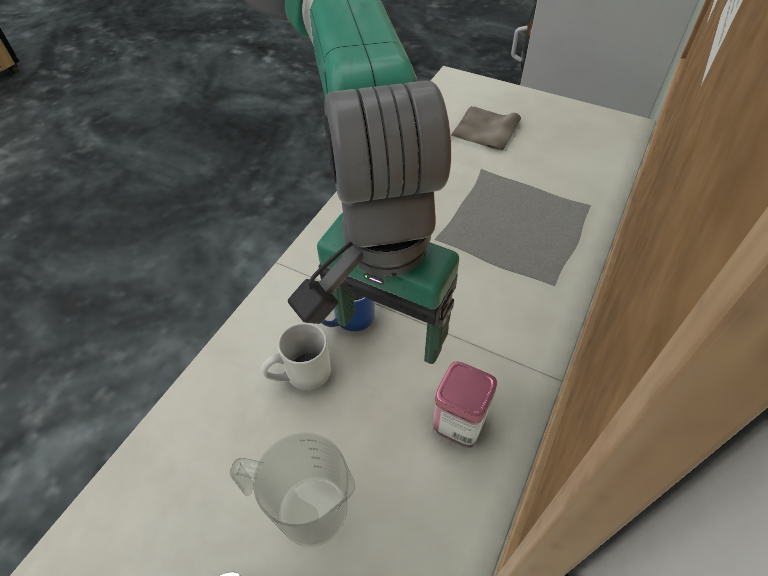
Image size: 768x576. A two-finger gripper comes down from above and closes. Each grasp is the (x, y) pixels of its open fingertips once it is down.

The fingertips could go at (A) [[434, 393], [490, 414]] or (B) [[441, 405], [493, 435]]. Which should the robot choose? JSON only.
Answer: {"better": "A", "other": "finger_hits_object"}

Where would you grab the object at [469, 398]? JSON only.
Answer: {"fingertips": [[434, 393], [492, 409]]}

